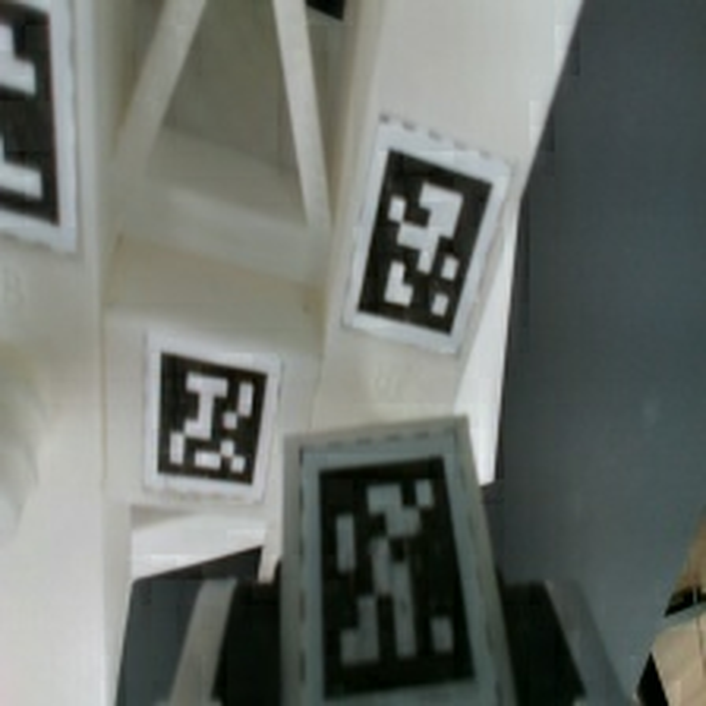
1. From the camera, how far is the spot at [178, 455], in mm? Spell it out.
one hundred eight millimetres
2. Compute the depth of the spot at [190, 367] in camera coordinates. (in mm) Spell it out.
ninety-nine millimetres
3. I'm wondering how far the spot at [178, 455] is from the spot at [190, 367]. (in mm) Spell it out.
fifteen millimetres
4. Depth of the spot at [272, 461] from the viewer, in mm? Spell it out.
one hundred thirteen millimetres
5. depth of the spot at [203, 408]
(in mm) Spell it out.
one hundred four millimetres
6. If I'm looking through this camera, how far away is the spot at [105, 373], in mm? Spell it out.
ninety-seven millimetres
